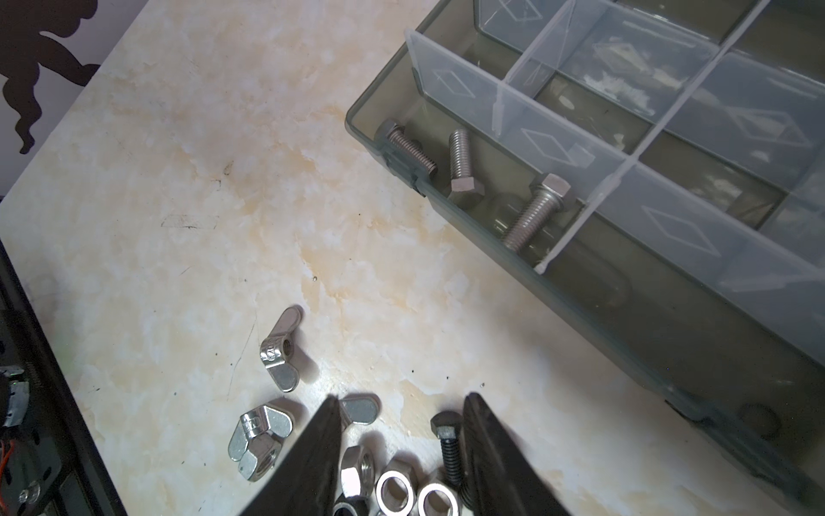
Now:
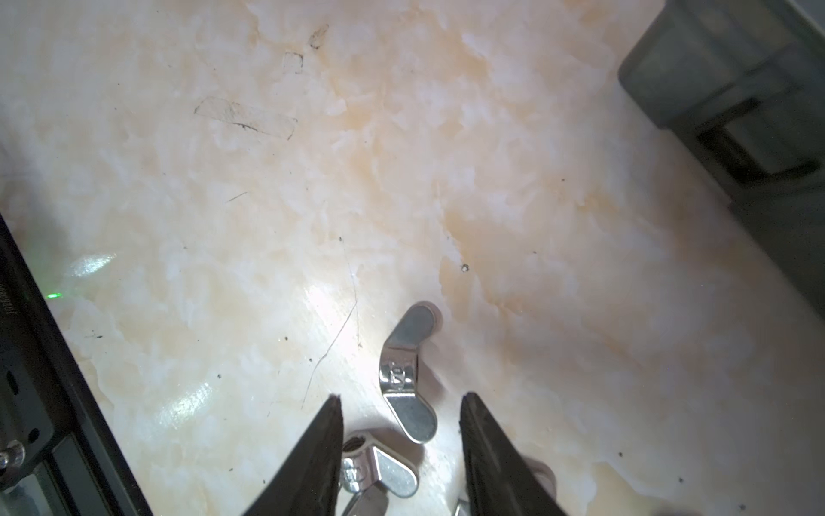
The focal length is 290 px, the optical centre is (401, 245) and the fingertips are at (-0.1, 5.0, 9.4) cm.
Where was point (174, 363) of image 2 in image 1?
[146, 393]
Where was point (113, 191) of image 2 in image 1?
[111, 287]
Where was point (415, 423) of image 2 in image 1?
[283, 379]
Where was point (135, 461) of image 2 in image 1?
[117, 478]
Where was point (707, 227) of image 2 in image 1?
[433, 221]
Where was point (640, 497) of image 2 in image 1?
[428, 397]
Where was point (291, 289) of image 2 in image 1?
[218, 320]
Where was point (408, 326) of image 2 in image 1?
[281, 321]
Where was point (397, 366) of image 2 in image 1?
[272, 347]
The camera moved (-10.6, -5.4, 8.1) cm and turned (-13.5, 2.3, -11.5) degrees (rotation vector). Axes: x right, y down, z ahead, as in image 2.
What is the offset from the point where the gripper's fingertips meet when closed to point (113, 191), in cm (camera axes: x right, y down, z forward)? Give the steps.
Same point in image 1: (111, 287)
Lens distortion: small, but non-square pixels can throw off triangulation
Depth ≈ 18.9 cm
Right of the camera ≈ -18.9 cm
Down from the camera ≈ -3.3 cm
From the fingertips = (right, down, depth) - fingertips = (-18.9, -3.3, 18.9) - (-0.1, 5.0, 9.4) = (-18.8, -8.3, 9.5) cm
Between the fingers? no
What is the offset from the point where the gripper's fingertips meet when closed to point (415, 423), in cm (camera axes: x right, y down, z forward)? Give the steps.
Same point in image 1: (283, 379)
Lens distortion: small
Without the rotation = (283, 379) rotated by (13.5, -2.3, 11.5) degrees = (261, 280)
Shift in x = 261 - 415 = -154 px
Pixels from centre = 261 - 401 = -140 px
Depth = (focal length · move right - pixels from centre · move ahead) / shift = (290 · (-10.6) - (-140) · 8.1) / (-154) = (-3074 - (-1134)) / (-154) = -1940 / (-154) = 12.6 cm
Right of the camera ≈ 0.6 cm
Down from the camera ≈ 7.3 cm
From the fingertips = (right, down, depth) - fingertips = (0.6, 7.3, 12.6) - (-0.1, 5.0, 9.4) = (0.7, 2.3, 3.2) cm
Between the fingers? no
